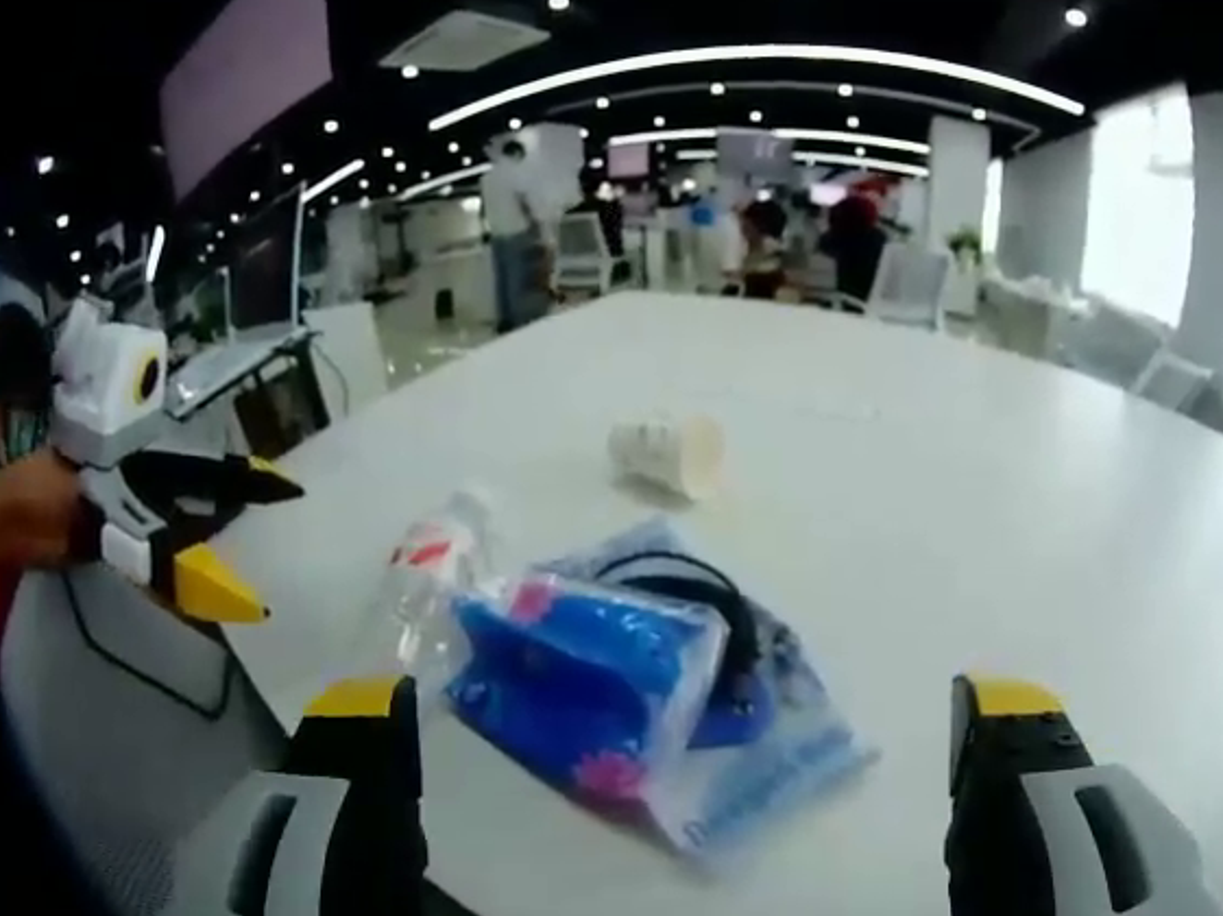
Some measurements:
(1) Tell me how long the paper cup is, end to end. (in m) No need to be exact. Return JSON.
Solution: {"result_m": 0.10}
